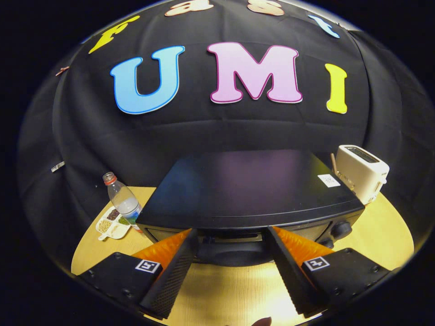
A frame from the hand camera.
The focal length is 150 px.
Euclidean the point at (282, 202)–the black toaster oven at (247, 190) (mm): 50
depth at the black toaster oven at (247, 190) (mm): 187
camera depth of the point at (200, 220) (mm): 149
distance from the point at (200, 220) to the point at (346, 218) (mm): 185
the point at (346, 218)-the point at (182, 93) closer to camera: point at (346, 218)
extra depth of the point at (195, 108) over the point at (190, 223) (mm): 374
